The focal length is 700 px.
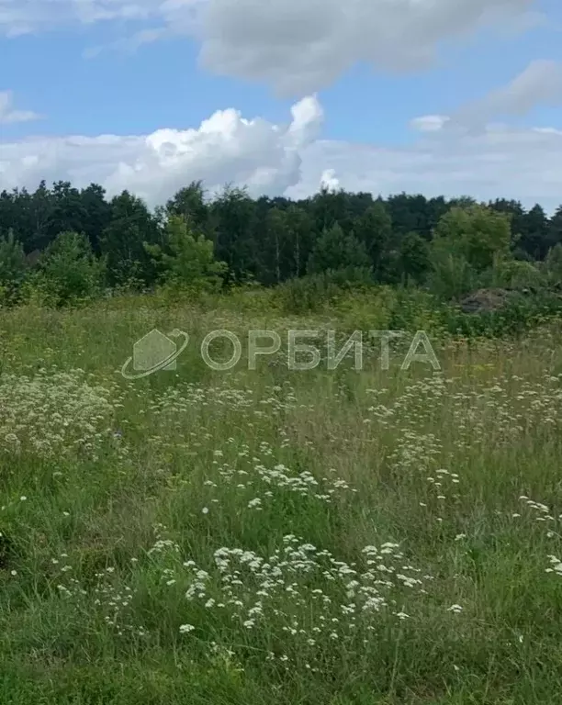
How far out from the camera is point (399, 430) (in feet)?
16.1

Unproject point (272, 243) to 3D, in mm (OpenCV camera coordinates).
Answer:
(-591, -7377, 47125)

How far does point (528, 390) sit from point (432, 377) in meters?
1.10

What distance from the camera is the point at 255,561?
312 cm

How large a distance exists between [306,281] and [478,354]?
26.1 feet

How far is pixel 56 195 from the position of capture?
6062 cm

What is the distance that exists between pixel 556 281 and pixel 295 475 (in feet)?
27.5

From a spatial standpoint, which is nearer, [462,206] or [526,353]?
[526,353]

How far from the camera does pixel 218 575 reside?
10.4ft

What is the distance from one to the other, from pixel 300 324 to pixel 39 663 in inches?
312

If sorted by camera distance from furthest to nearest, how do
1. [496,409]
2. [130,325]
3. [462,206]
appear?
1. [462,206]
2. [130,325]
3. [496,409]

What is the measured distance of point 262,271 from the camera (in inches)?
1758

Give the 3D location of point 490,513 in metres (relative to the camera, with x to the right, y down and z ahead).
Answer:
(1.13, 0.87, 3.73)

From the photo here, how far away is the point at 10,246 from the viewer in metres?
23.2

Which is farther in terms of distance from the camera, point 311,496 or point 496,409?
point 496,409

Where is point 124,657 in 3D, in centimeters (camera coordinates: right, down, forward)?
(-61, 120, 273)

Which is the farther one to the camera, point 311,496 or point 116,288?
point 116,288

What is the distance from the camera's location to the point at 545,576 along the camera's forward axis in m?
3.02

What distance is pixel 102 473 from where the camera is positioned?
442 cm

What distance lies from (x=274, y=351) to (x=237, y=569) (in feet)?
16.8

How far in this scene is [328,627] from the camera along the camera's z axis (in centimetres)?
271

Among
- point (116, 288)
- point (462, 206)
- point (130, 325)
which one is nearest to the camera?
point (130, 325)

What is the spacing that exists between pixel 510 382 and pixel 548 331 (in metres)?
2.31
